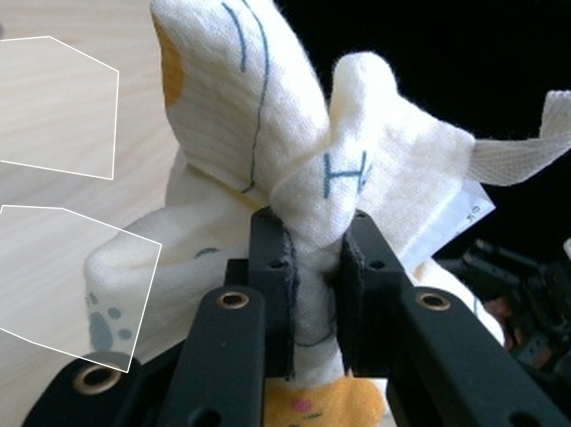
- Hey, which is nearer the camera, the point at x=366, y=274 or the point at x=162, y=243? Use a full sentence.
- Between the point at x=366, y=274 and the point at x=162, y=243, the lens is nearest to the point at x=366, y=274.
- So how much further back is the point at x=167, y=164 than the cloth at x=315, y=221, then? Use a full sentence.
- The depth offset of the point at x=167, y=164 relative to the cloth at x=315, y=221 is 25.7 cm.
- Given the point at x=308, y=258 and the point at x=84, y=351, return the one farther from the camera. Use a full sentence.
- Checking the point at x=308, y=258 against the point at x=84, y=351, the farther from the camera turns out to be the point at x=84, y=351.
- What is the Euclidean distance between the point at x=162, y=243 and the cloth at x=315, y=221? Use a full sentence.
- The vector from the point at x=162, y=243 to the cloth at x=315, y=221 has a length of 4.7 cm.
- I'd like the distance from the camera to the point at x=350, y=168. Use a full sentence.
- Relative to the camera, the point at x=350, y=168 sits at a depth of 9.0 cm.
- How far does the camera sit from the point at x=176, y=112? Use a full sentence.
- The scene depth at the point at x=176, y=112 is 10.3 cm.
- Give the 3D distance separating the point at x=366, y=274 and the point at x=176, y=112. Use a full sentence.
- The vector from the point at x=366, y=274 to the point at x=176, y=112 has a length of 6.4 cm.
